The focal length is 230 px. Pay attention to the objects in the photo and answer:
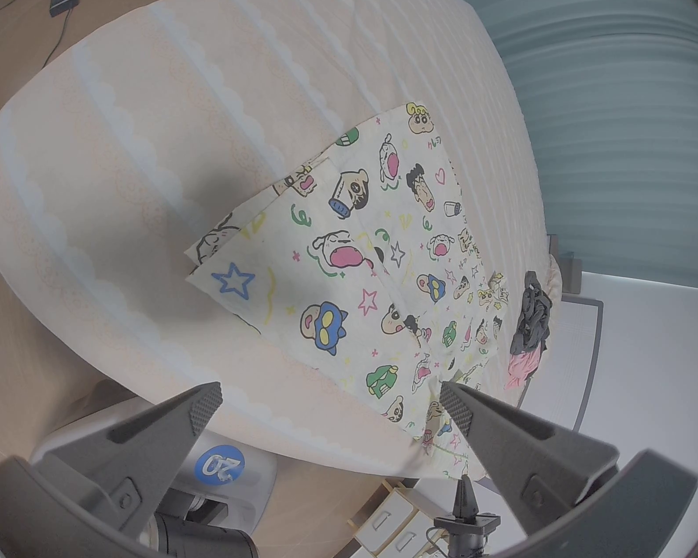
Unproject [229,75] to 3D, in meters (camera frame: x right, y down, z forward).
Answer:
(-0.091, -0.162, 0.127)

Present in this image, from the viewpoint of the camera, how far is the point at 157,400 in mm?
123

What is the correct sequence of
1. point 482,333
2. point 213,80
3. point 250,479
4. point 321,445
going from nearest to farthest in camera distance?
point 213,80 < point 321,445 < point 250,479 < point 482,333

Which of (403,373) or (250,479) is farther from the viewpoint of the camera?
(250,479)

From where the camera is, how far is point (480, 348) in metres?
0.45

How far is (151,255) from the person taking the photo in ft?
0.37

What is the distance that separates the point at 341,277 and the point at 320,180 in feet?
0.27

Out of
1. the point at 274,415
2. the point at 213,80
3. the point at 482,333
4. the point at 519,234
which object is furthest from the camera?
the point at 519,234

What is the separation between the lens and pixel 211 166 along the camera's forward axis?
0.13 metres

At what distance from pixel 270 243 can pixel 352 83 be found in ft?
0.67

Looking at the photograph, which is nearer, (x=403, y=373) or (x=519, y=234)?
(x=403, y=373)

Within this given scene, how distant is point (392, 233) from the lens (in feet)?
0.80

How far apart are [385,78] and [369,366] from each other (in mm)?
345

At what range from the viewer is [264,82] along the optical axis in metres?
0.15

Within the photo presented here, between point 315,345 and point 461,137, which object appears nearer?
point 315,345

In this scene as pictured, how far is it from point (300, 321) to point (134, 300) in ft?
0.39

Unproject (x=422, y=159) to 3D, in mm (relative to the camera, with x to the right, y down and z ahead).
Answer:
(97, -154, 271)

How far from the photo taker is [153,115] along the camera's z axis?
100 millimetres

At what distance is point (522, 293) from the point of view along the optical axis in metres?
0.75

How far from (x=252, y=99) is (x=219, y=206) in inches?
3.72

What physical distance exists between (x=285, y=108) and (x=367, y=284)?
0.560 feet

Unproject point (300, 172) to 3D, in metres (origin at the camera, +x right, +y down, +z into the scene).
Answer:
(-0.039, -0.088, 0.174)

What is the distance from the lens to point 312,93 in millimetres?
174
